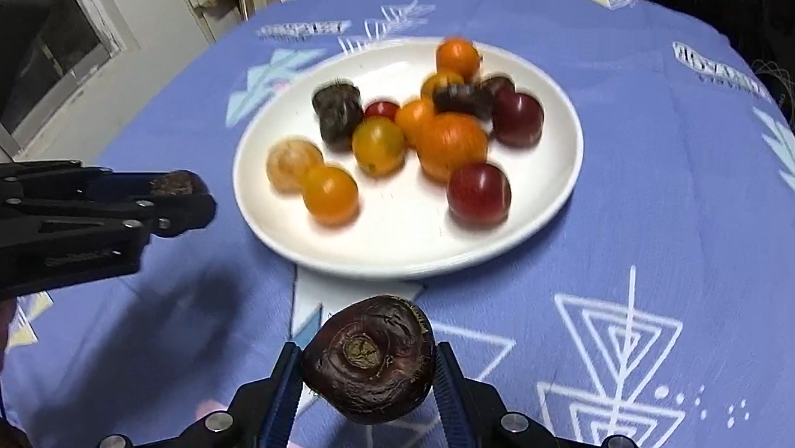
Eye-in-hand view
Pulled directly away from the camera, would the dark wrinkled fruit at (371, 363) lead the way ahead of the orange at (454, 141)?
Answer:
No.
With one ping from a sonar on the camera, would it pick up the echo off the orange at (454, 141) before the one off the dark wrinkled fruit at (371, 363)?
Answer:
No.
